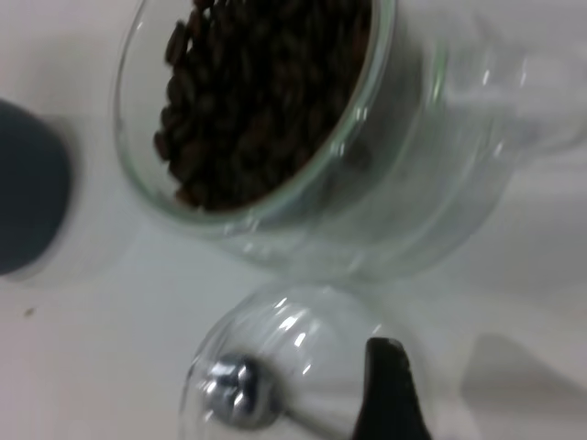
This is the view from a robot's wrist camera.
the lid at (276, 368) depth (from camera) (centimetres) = 21.0
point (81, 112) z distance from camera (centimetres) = 30.4
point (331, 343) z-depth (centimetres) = 20.0
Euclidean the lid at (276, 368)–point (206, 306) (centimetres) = 4.2
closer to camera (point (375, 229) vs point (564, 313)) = point (564, 313)
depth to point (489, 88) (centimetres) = 18.2
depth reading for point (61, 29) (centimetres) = 33.1
